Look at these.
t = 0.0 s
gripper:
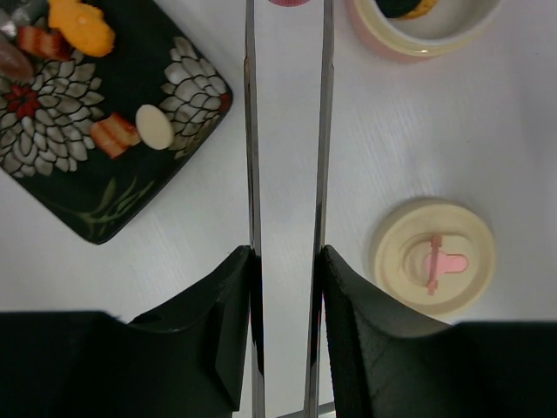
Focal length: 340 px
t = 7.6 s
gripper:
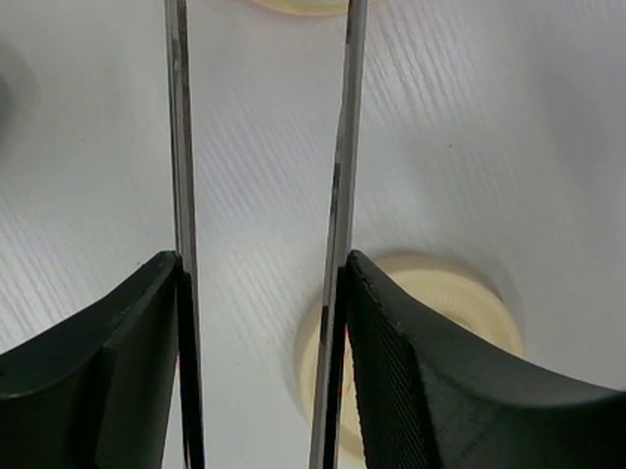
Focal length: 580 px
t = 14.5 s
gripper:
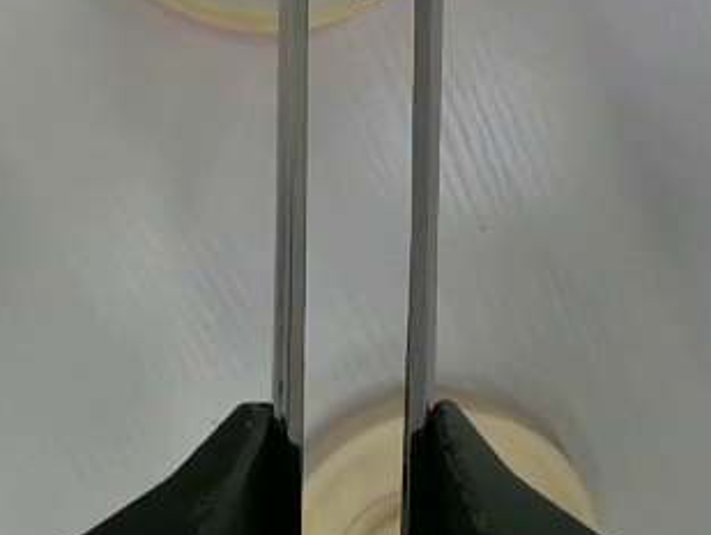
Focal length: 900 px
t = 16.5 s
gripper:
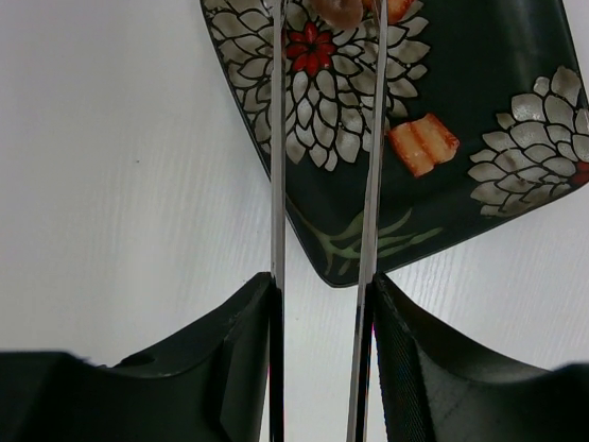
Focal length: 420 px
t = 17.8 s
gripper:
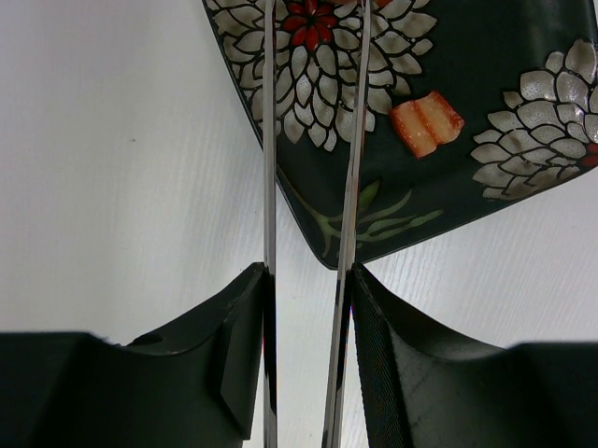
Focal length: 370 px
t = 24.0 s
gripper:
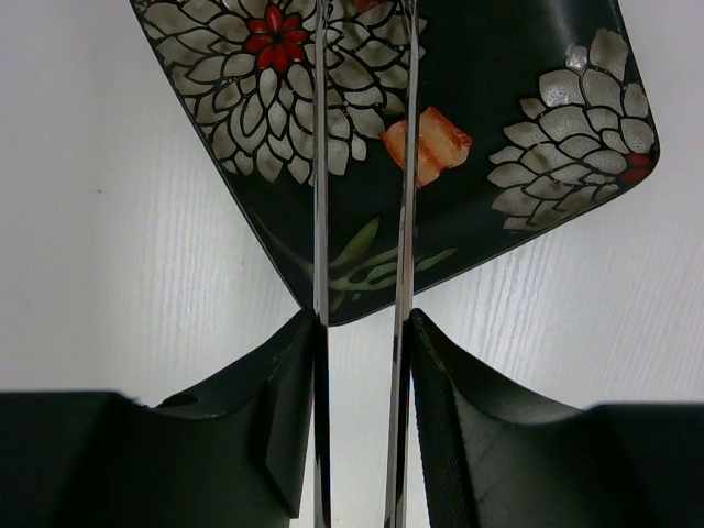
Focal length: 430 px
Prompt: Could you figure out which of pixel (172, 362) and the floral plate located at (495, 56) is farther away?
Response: Pixel (172, 362).

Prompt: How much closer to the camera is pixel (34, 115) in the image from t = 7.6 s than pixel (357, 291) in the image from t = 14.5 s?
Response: 3.9cm.

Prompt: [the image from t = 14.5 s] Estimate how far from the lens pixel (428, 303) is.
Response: About 30.3cm.

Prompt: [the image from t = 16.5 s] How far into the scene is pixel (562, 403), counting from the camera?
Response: About 3.5cm.

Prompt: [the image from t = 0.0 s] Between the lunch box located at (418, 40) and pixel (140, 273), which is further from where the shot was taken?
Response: Pixel (140, 273).

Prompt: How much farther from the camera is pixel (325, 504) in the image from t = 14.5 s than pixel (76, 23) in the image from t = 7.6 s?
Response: 4.2cm.

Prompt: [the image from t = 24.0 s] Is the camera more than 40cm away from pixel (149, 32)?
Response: Nope.

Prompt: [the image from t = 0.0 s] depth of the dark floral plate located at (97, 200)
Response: About 30.7cm.

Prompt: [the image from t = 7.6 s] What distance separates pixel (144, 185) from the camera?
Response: About 27.8cm.

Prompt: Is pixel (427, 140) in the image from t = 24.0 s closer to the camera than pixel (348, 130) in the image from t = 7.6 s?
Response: Yep.

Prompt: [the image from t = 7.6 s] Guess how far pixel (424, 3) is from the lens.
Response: About 27.1cm.

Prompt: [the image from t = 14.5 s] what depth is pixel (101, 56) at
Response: About 27.9cm.

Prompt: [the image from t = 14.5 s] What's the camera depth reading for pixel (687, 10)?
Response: About 30.6cm.

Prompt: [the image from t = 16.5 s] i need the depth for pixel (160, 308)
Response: About 28.2cm.

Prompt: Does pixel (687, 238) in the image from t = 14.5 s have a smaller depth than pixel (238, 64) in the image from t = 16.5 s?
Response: Nope.

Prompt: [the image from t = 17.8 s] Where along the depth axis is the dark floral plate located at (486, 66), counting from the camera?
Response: About 21.3cm.

